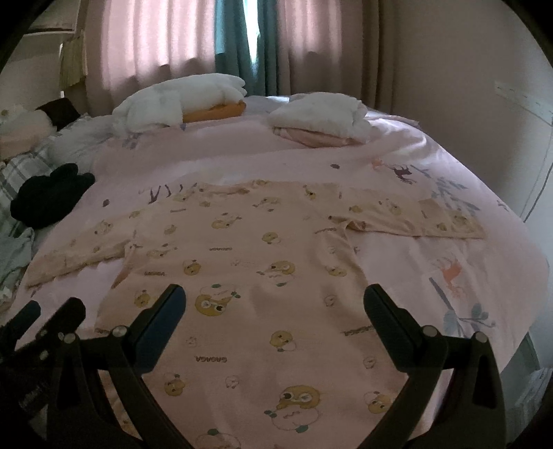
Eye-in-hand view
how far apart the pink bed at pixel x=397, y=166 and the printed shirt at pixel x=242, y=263 493 mm
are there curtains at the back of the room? yes, there are
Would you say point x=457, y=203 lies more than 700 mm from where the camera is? No
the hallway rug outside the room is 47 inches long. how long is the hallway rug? the hallway rug is 47 inches long.
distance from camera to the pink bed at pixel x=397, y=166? 499 mm
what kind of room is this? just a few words a bedroom
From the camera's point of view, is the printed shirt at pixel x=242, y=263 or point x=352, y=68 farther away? Point x=352, y=68
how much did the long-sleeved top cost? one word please unknown
